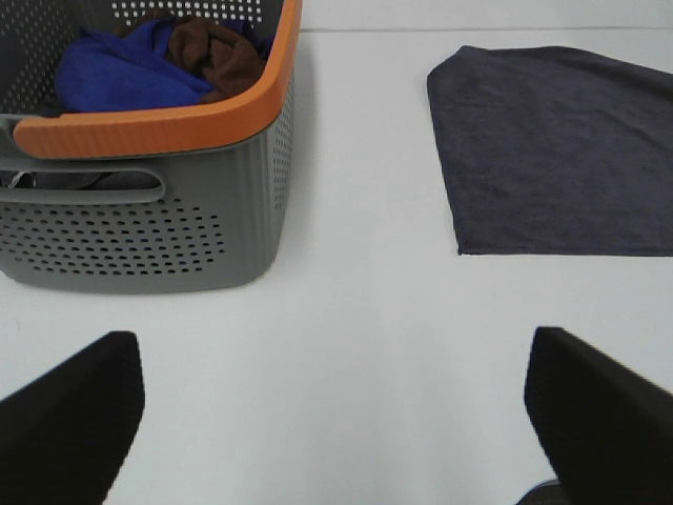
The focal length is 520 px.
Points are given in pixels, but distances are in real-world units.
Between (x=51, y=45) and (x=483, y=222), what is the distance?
47.2cm

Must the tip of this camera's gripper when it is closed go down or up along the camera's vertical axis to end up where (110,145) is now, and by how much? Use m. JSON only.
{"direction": "up", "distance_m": 0.078}

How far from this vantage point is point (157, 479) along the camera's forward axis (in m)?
0.347

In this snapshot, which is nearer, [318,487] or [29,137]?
[29,137]

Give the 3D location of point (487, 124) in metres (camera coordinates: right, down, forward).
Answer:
(0.174, -0.119, 0.591)

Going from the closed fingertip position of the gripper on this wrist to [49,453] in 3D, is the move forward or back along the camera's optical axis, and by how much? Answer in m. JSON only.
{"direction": "back", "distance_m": 0.037}

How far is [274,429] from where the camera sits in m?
0.370

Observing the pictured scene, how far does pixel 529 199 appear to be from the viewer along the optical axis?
518mm

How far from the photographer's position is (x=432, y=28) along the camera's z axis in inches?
28.33

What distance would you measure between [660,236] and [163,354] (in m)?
0.457

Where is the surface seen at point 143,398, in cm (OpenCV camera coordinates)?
(-4.5, 3.9, 12.2)

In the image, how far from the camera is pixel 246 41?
542 mm

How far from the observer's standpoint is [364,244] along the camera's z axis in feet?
1.569

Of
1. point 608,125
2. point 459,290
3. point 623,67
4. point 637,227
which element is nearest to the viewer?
point 459,290

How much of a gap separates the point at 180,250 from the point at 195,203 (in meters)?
0.055

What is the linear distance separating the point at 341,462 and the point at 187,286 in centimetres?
18.2

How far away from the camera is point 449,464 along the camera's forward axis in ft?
1.175

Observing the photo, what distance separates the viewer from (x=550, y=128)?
0.587 metres

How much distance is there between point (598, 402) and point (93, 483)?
0.094 m

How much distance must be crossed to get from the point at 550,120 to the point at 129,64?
0.461 meters

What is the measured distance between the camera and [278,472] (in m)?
0.351

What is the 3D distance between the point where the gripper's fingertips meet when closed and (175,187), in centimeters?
24.1

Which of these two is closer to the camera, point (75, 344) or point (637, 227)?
point (75, 344)

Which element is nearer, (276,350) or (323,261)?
(276,350)

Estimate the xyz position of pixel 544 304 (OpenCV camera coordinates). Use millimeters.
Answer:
(178, 64, 443)

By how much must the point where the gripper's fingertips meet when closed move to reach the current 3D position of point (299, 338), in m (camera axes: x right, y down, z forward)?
(-0.028, 0.055, 0.295)

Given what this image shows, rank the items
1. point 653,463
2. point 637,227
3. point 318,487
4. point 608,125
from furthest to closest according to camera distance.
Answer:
point 608,125 > point 637,227 > point 318,487 > point 653,463
